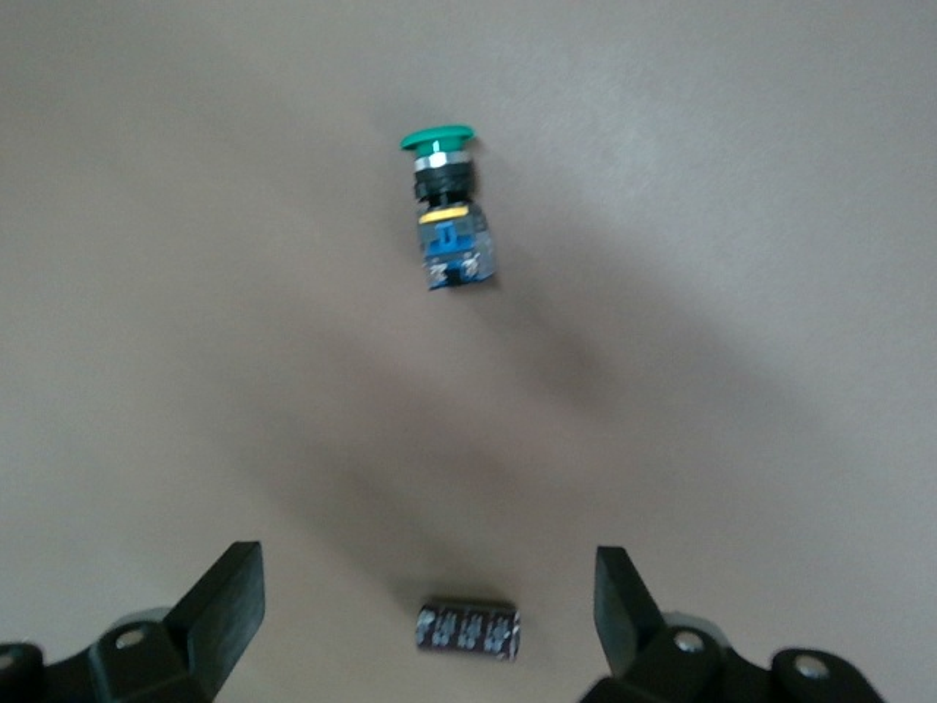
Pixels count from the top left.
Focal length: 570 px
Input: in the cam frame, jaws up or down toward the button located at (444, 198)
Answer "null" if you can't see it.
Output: Up
